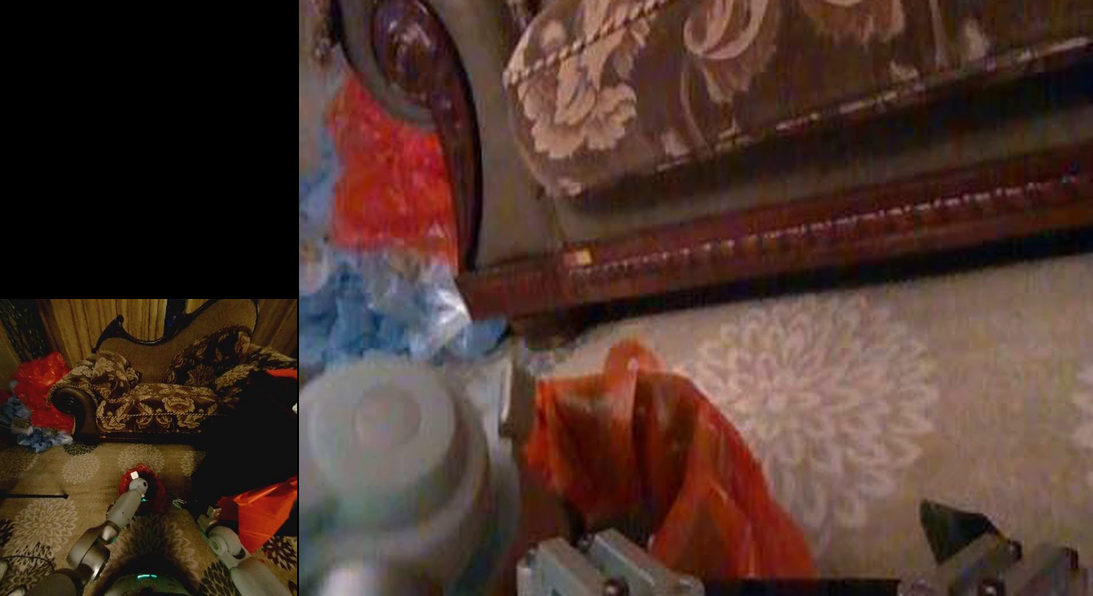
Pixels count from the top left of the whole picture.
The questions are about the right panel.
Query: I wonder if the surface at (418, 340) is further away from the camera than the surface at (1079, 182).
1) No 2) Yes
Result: 2
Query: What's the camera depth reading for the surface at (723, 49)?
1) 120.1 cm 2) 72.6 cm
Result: 2
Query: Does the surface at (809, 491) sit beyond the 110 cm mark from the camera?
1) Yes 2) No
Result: 2
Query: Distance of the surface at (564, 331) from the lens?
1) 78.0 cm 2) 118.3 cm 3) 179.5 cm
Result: 2
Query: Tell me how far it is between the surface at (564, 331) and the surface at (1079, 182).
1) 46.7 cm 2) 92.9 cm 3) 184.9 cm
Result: 2
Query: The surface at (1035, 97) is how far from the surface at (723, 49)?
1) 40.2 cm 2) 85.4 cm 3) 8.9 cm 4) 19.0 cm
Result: 1
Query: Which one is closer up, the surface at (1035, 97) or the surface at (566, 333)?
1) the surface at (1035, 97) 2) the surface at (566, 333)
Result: 1
